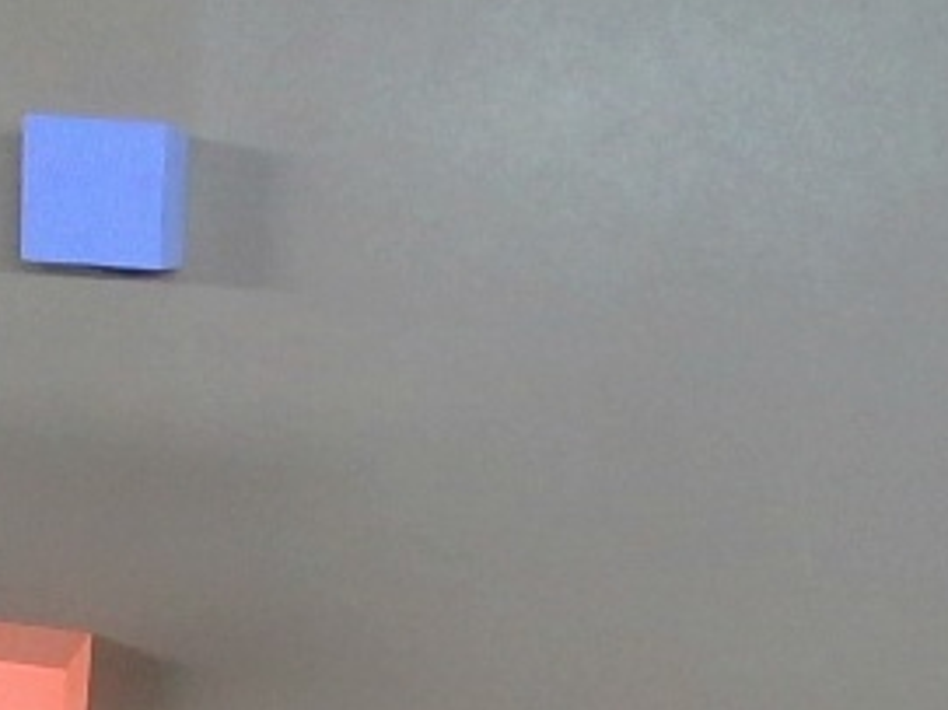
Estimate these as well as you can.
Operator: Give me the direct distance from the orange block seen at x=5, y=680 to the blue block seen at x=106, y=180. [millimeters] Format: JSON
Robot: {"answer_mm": 229}
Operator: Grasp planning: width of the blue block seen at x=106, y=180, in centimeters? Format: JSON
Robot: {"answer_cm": 6.8}
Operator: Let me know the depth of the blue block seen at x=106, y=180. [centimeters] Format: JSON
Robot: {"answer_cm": 56.7}
